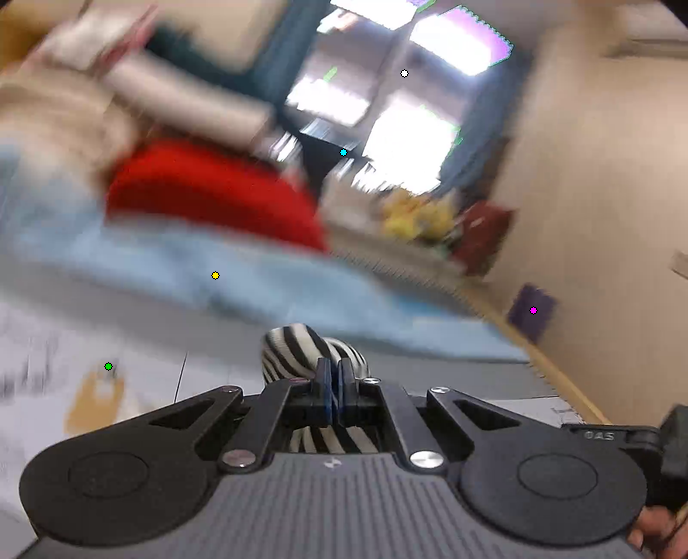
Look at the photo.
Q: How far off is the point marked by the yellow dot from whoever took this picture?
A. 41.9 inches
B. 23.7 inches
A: B
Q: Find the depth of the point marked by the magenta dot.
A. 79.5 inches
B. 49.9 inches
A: B
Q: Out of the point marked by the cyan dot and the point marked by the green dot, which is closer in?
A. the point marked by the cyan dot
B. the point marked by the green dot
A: B
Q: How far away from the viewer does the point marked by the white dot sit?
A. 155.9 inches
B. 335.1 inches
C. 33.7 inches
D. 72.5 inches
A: D
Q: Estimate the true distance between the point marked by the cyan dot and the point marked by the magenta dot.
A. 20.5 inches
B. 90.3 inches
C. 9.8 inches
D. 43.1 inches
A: D
